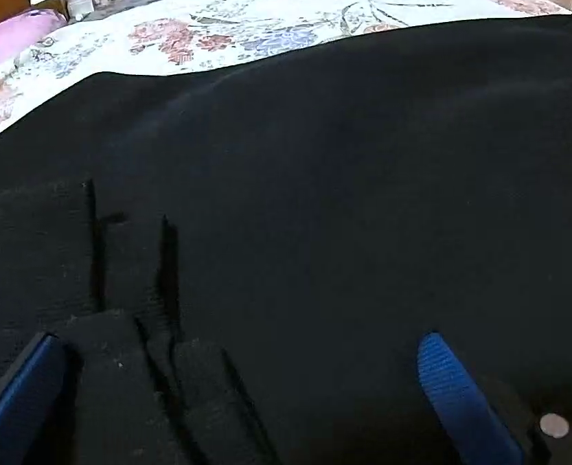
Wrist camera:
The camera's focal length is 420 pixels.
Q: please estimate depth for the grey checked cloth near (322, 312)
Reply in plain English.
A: I don't see the grey checked cloth anywhere in the frame.
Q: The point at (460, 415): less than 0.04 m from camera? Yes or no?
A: no
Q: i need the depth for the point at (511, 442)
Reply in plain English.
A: The estimated depth of the point at (511, 442) from the camera is 0.067 m.
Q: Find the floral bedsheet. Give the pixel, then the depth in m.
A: (246, 10), 0.345 m
